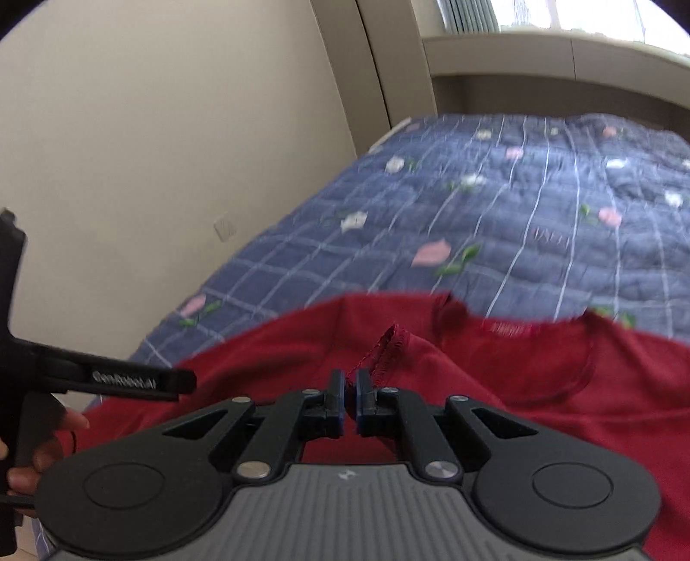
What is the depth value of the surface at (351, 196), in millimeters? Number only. 560
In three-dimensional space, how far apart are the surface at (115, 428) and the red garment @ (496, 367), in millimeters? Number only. 395
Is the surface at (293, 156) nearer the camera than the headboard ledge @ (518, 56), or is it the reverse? headboard ledge @ (518, 56)
